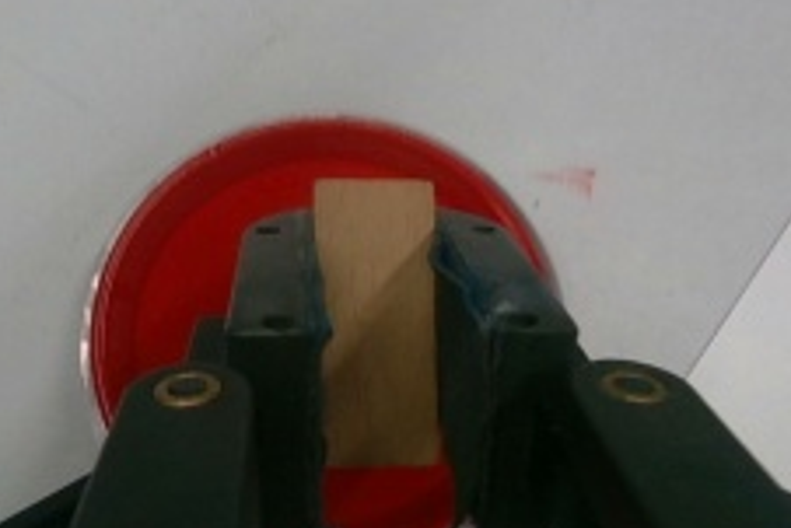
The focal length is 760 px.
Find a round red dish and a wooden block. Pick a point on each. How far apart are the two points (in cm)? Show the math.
Round red dish: at (243, 180), depth ~ 13.1 cm
Wooden block: at (372, 211), depth ~ 9.5 cm
Offset in the image plane ~ 2.3 cm
Depth offset = 13.1 - 9.5 = 3.6 cm
Straight-line distance = sqrt(offset in the image plane**2 + depth offset**2) = sqrt(2.3**2 + 3.6**2) = 4.3 cm
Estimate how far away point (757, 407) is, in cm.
13.5
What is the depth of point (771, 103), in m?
0.149
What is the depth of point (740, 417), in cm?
13.4
